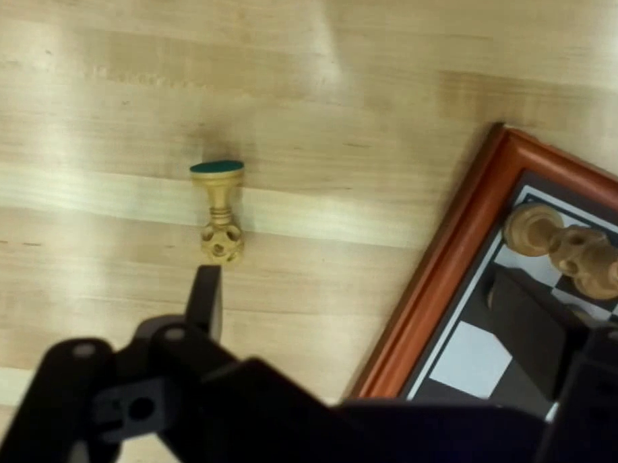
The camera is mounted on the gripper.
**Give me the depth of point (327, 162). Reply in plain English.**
The scene depth at point (327, 162) is 11.3 inches.

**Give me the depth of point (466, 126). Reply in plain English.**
Looking through the camera, point (466, 126) is about 11.5 inches away.

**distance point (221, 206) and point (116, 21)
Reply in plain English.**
Point (221, 206) and point (116, 21) are 4.5 inches apart.

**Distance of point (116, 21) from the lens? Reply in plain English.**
From the lens, point (116, 21) is about 10.2 inches away.

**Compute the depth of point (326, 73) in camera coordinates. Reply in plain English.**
Along the camera's viewing axis, point (326, 73) is 10.9 inches out.

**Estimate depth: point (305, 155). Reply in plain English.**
From the viewpoint of this photo, point (305, 155) is 11.2 inches away.

